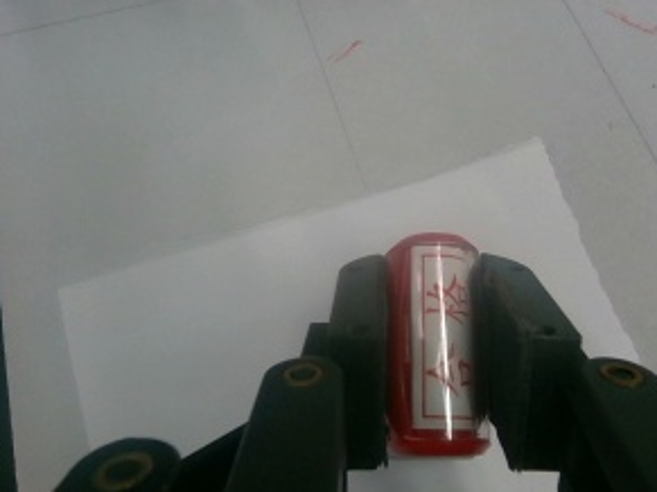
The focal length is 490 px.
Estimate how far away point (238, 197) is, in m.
0.146
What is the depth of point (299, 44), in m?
0.165
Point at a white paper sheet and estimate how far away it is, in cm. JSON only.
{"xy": [184, 321], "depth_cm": 13.4}
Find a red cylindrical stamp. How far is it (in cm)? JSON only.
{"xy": [436, 423], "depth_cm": 8.5}
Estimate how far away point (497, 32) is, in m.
0.170
